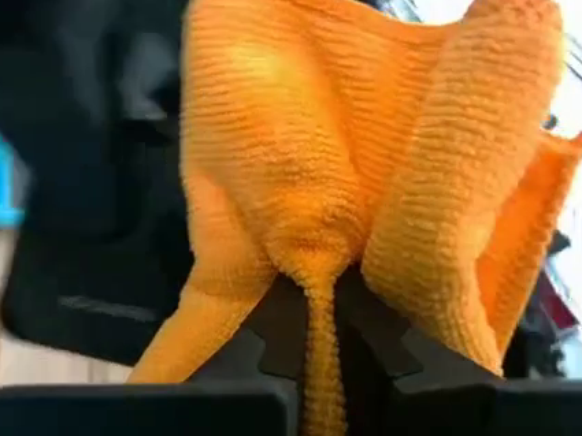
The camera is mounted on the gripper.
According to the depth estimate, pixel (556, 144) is 95 mm from the camera.
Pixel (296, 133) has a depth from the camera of 91 mm.
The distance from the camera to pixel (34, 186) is 120 mm.
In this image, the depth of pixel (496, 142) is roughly 81 mm.
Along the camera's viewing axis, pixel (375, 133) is 95 mm out.
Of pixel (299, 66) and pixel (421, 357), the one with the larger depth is pixel (299, 66).
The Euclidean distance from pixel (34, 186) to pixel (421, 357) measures 110 mm.
